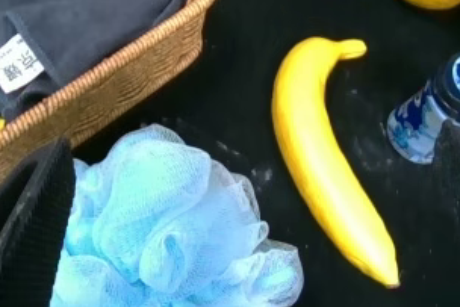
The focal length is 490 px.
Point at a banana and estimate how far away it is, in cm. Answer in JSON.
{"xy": [342, 210], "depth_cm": 30.8}
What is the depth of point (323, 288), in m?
0.315
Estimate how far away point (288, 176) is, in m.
0.340
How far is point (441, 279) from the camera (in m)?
0.330
